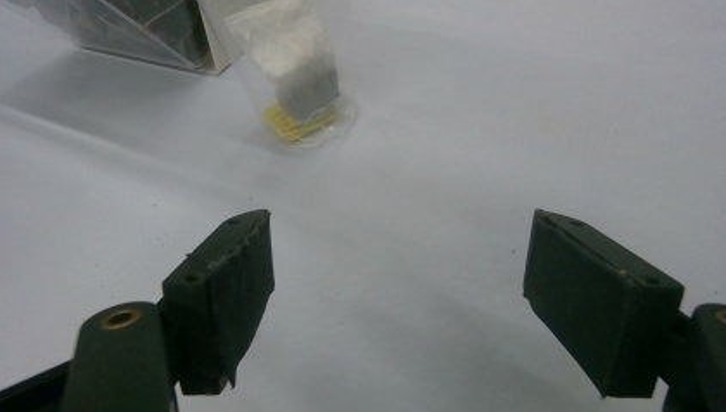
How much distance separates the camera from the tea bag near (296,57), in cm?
15.8
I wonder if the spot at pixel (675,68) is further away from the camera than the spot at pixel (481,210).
yes
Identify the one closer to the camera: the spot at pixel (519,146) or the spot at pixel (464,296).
spot at pixel (464,296)
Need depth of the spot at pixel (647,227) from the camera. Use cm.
14.0
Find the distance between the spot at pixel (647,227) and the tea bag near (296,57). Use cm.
15.3
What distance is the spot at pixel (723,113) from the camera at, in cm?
16.9
